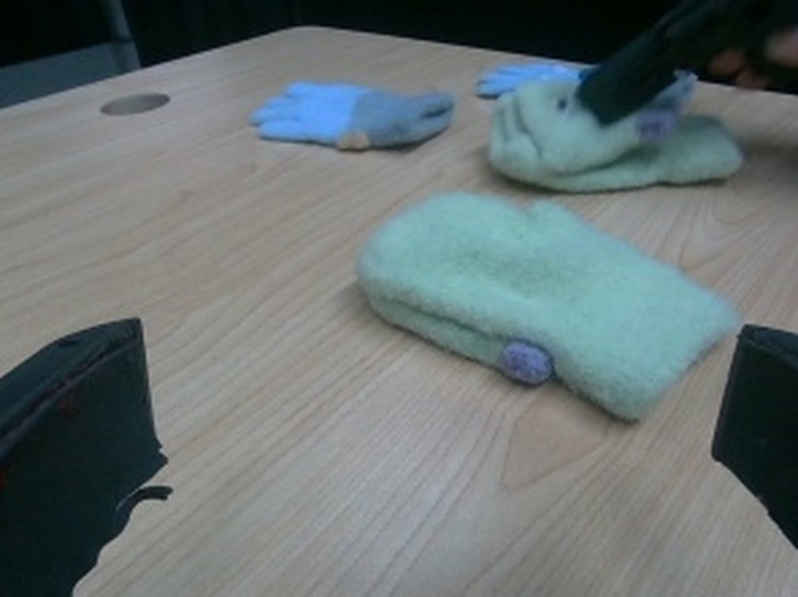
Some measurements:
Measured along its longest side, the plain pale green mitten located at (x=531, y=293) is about 0.106 meters.
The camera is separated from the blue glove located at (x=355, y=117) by 0.348 meters.
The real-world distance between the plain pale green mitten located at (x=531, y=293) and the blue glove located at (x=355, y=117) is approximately 0.205 meters.
